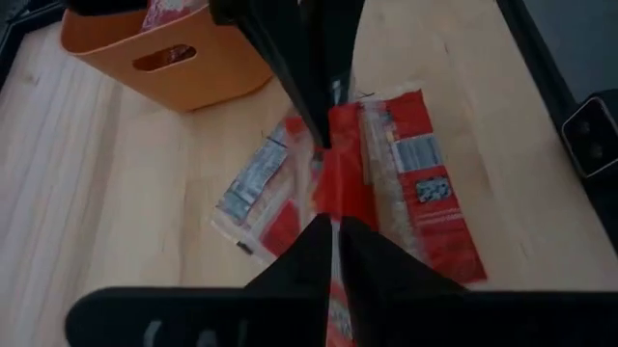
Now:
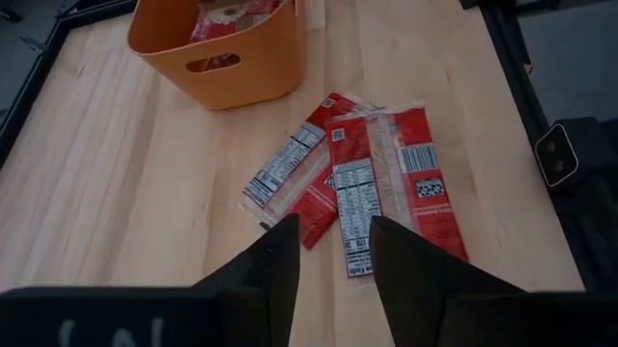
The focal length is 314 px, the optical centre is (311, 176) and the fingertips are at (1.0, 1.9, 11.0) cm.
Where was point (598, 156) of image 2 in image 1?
out of view
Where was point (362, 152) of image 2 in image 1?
[350, 151]
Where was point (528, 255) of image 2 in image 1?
[563, 267]
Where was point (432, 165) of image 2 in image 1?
[434, 161]
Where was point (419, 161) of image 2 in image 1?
[418, 157]
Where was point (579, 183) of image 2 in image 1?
out of view
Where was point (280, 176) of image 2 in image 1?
[257, 186]
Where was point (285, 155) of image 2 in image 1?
[261, 160]
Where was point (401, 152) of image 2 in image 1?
[396, 147]
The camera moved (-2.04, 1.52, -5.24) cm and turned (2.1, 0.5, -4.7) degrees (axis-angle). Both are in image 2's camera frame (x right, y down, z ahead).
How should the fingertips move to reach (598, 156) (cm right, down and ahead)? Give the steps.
In image 1: out of view, so can't triangulate
Depth by eye ≈ 23.2 cm
Right of the camera ≈ 21.5 cm
Down from the camera ≈ -1.5 cm
From the fingertips = (right, down, depth) - fingertips = (21.5, -1.5, 23.2) - (1.0, 1.9, 11.0) = (20.5, -3.4, 12.2) cm
Is that point where the fingertips would close? no
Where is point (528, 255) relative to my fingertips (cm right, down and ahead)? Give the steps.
In image 1: (563, 267)
Lens distortion: small
Corrected for the turn = (563, 267) rotated by (-2.1, -0.5, 4.7) degrees = (553, 299)
Shift in y = 299 - 255 = 44 px
Pixels from centre = 299 - 176 = 123 px
Depth = (focal length · move down - pixels from centre · move ahead) / shift = (314 · 1.52 - 123 · (-5.24)) / 44 = (477.28 - (-644.52)) / 44 = 1121.8 / 44 = 25.5 cm
Right of the camera ≈ 17.9 cm
Down from the camera ≈ 6.6 cm
From the fingertips = (right, down, depth) - fingertips = (17.9, 6.6, 25.5) - (1.0, 1.9, 11.0) = (16.9, 4.7, 14.5) cm
Is that point where the fingertips would close? no
